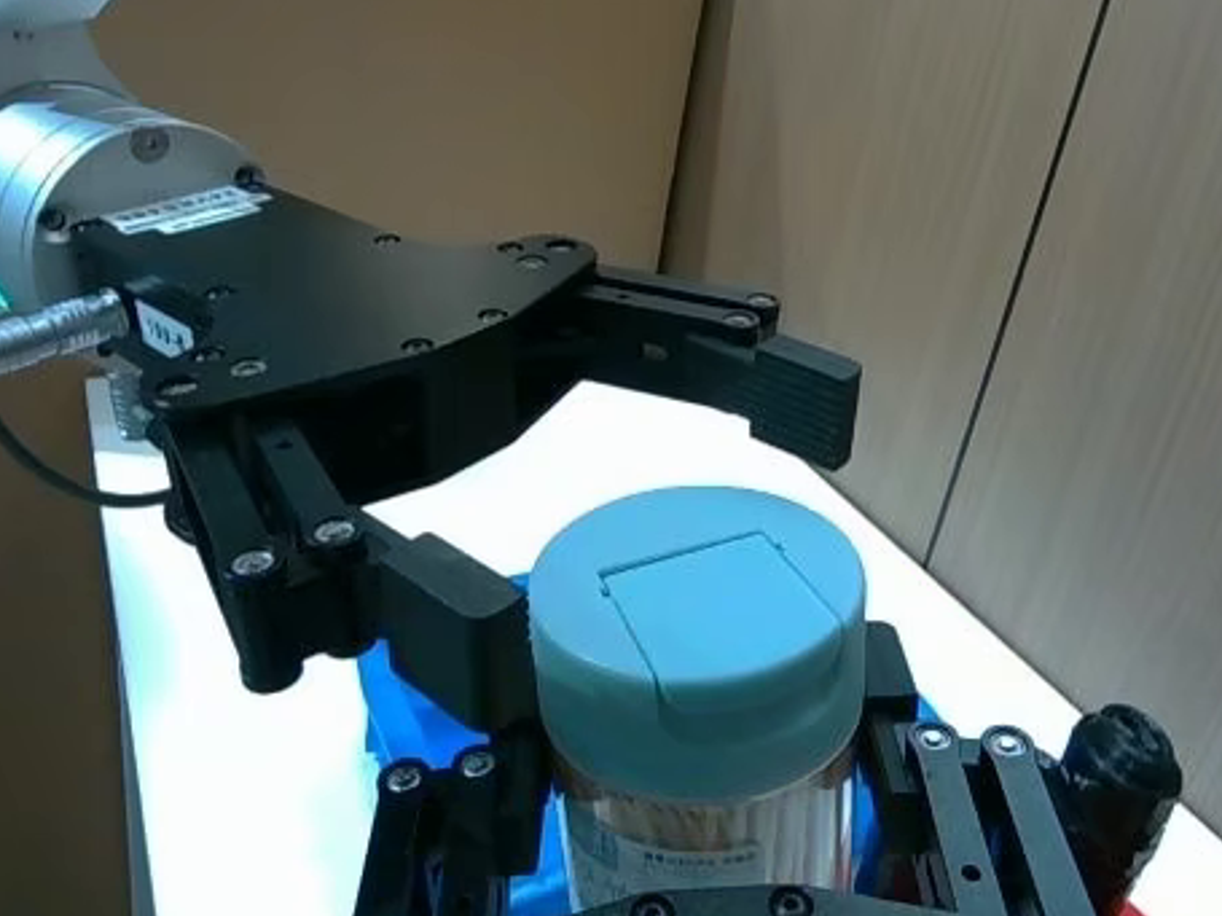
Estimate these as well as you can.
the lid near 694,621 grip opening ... 4.2 centimeters
